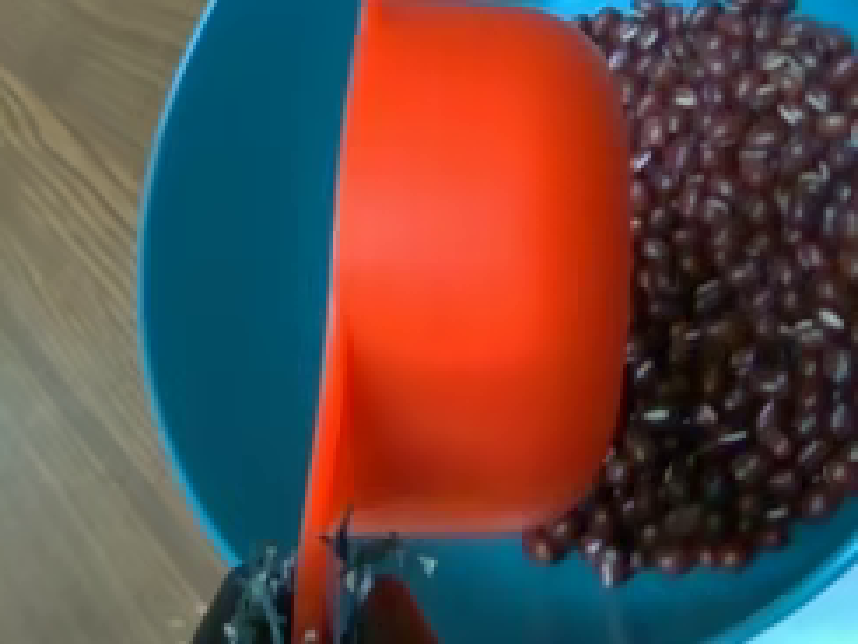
need width of the orange scoop
(in centimetres)
3.0 centimeters
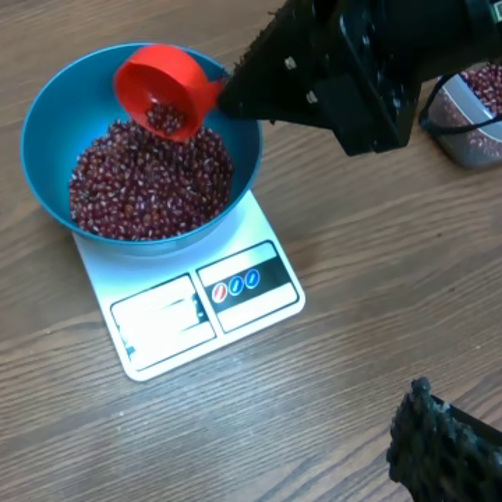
need width of the scoop at [161, 77]
(in centimetres)
6.0 centimeters
